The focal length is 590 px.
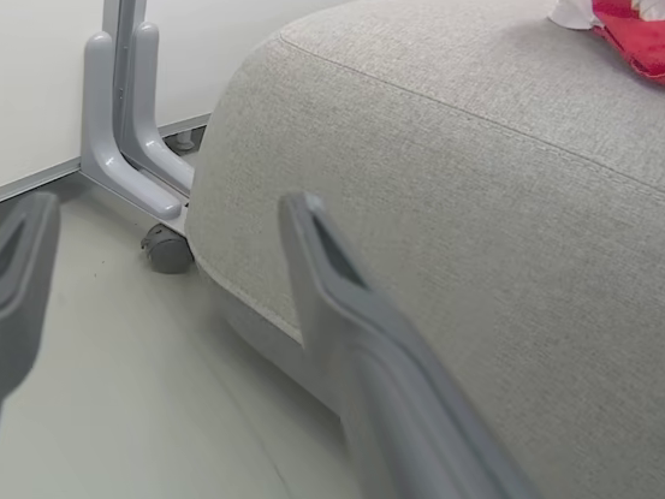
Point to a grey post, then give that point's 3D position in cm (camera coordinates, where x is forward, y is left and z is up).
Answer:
(126, 113), at (72.6, 26.5, 17.7)

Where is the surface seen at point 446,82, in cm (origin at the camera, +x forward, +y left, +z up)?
(40.4, -7.4, 11.1)

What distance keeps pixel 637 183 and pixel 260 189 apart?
241mm

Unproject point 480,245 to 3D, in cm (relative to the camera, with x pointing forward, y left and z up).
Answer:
(38.6, -8.6, 0.4)

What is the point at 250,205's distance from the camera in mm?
476

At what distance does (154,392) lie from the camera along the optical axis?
22.03 inches

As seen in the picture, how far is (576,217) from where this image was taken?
36.2cm

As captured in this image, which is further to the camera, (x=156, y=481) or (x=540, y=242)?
(x=156, y=481)

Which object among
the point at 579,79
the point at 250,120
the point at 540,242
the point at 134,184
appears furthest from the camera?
the point at 134,184

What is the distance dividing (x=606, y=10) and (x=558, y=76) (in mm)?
77

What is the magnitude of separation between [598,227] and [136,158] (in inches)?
22.64

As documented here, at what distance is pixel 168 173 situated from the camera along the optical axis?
73.8 centimetres

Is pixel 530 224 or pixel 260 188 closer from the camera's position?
pixel 530 224

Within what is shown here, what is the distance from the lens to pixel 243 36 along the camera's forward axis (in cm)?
87.1

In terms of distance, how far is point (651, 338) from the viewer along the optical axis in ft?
1.171

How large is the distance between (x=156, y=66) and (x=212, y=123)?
30.4 centimetres

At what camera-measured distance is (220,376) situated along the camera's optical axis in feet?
1.961

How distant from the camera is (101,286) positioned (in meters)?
0.641
